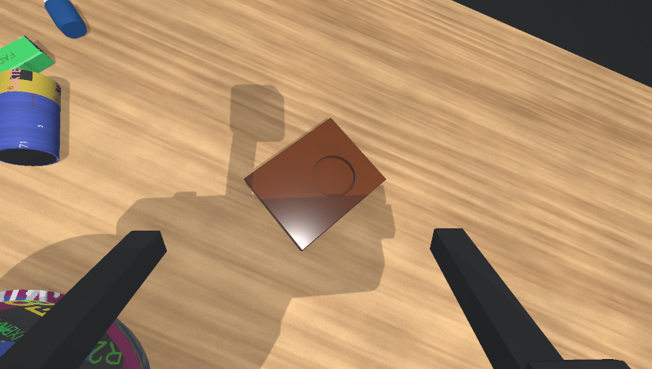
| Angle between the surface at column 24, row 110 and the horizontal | 30° |
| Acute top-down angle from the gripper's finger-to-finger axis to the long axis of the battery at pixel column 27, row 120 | 77° |
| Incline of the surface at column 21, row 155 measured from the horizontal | 90° |
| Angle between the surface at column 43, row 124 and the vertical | 26° |
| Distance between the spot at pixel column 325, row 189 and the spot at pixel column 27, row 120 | 17 centimeters |
